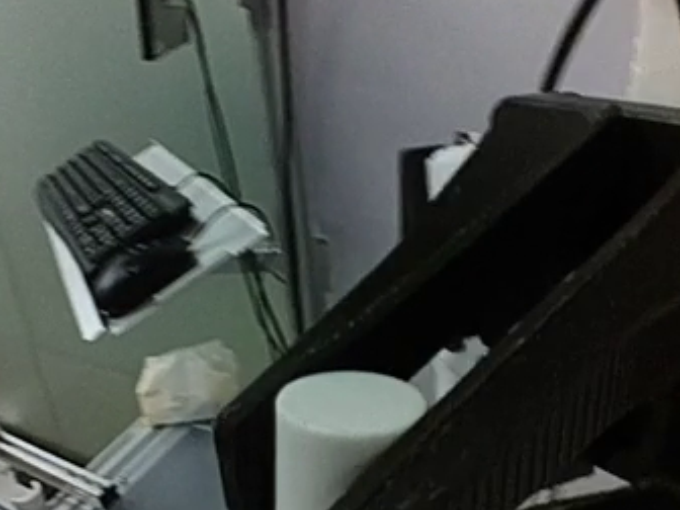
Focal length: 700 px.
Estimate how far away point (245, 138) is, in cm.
78.0
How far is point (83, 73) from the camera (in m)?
1.259
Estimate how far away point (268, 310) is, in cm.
84.5
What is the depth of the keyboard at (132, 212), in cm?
79.4
